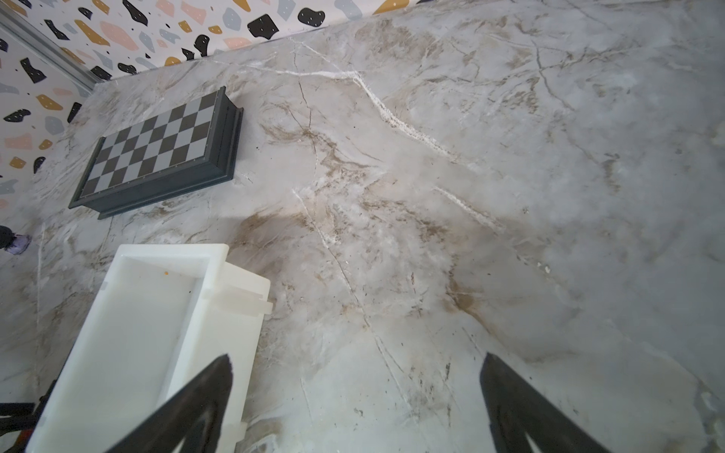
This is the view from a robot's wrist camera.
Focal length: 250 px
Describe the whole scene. A marble-patterned surface holds a dark gray box with a checkered top and an empty-looking white plastic bin, both on the left side. Terrazzo-patterned panels with colorful chips border the surface at the top and upper left. Two dark, blurry gripper fingers show at the bottom edge, and parts of other dark objects peek in at the left edge.
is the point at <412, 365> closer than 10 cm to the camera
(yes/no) no
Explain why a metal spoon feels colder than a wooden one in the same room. Metal conducts heat away from your hand faster than wood does, so it feels colder even at the same temperature.
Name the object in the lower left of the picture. A white plastic bin
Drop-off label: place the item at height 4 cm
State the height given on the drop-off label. The label gives a height of 4 cm.
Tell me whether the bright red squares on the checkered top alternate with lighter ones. The squares aren't red; dark gray ones alternate with lighter, whitish ones.
